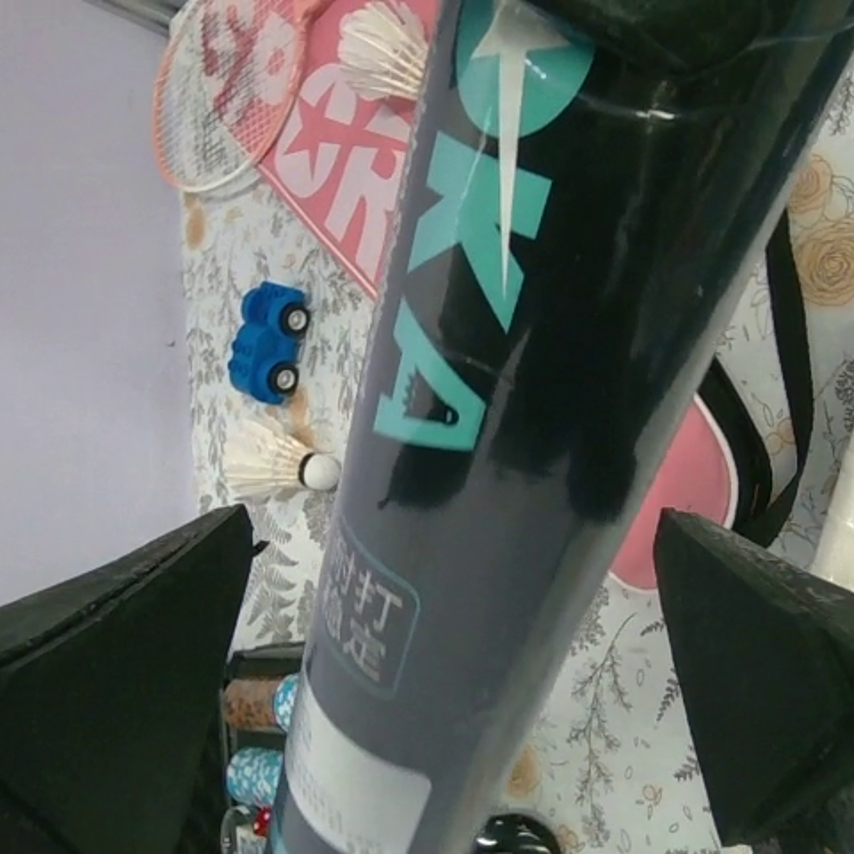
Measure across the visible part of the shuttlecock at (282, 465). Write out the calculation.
Real size ~ 4.8 cm
Edge pixels: (282, 427), (282, 490)
Size in the image = 490 - 427 = 63 px
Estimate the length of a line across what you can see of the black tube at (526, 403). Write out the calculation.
Real size ~ 5.5 cm
Edge pixels: (374, 333), (656, 464)
Size in the image = sqrt((656 - 374)**2 + (464 - 333)**2) = 311 px
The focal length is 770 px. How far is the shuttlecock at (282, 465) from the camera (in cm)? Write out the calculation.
Depth = focal length * real size / size in the image = 770 * 4.8 / 63 = 58.7 cm
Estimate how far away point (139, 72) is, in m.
0.803
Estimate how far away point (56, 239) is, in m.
0.705
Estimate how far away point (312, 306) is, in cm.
61.4
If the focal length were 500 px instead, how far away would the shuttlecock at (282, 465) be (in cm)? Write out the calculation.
Depth = focal length * real size / size in the image = 500 * 4.8 / 63 = 38.1 cm
